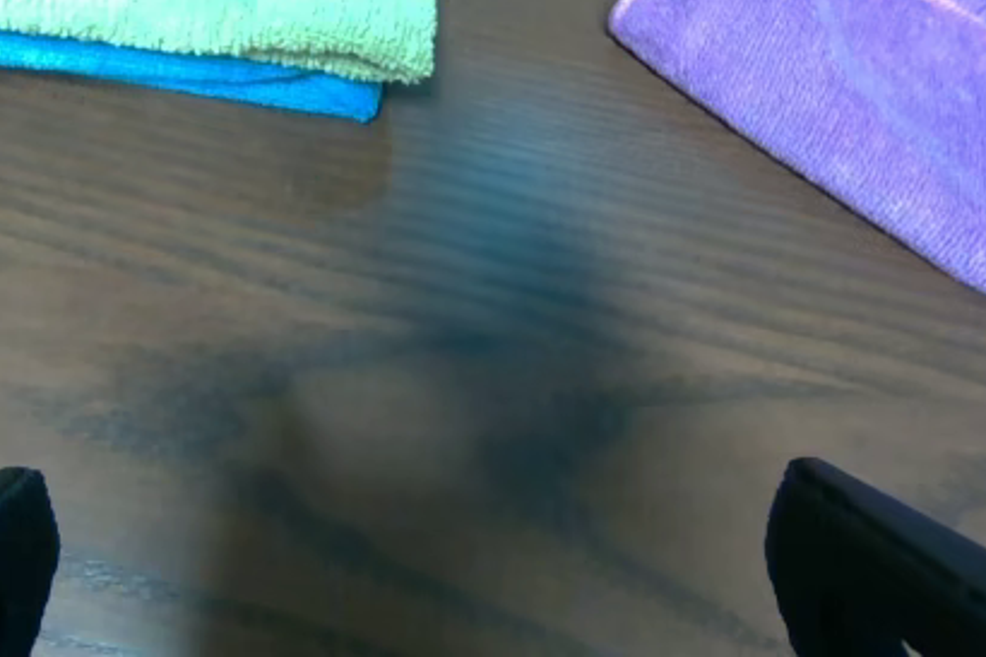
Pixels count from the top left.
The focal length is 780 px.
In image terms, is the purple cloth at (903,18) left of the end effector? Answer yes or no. no
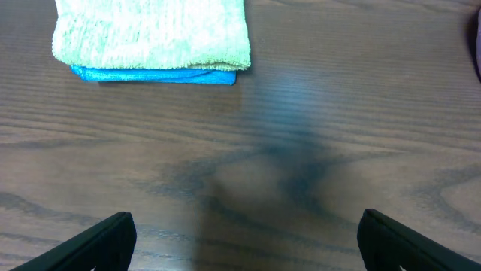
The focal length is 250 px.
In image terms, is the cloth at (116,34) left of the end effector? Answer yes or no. yes
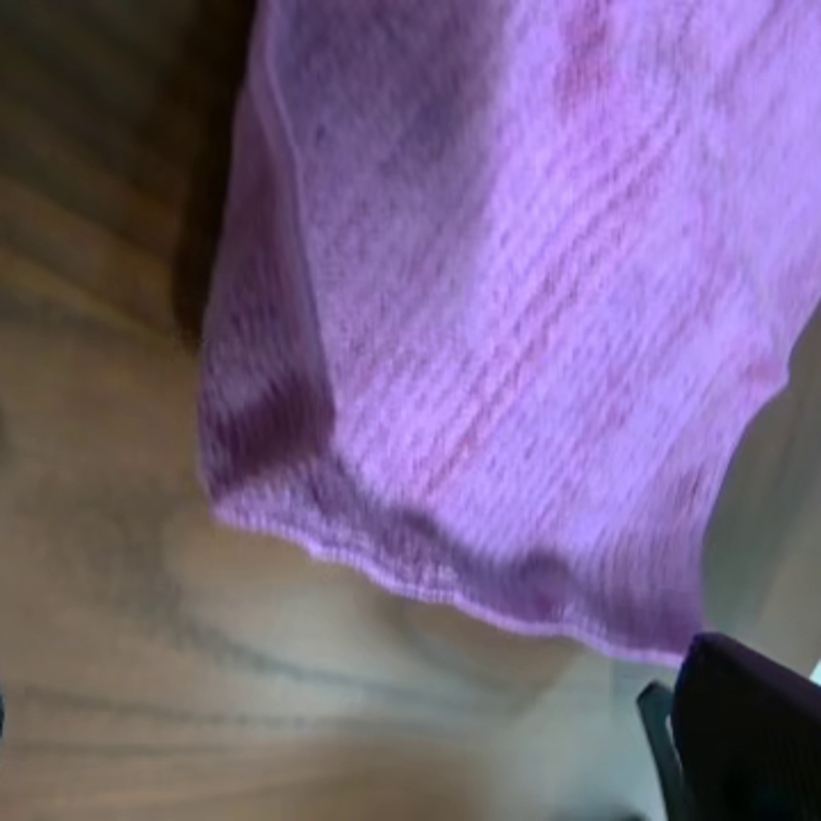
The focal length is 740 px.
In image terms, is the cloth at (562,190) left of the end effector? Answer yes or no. no
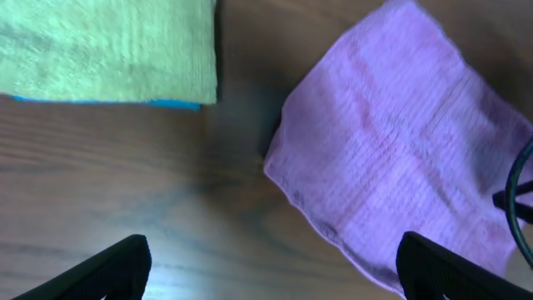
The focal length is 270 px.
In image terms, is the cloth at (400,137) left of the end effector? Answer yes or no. no
